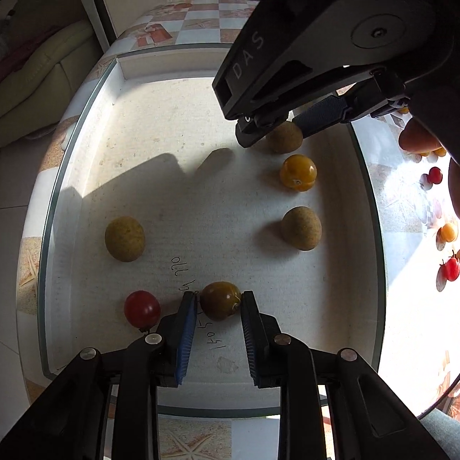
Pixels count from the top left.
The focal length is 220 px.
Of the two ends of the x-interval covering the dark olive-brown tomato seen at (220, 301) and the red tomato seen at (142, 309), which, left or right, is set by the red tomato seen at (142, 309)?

Left.

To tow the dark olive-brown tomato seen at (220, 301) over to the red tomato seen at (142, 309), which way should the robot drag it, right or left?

Left.

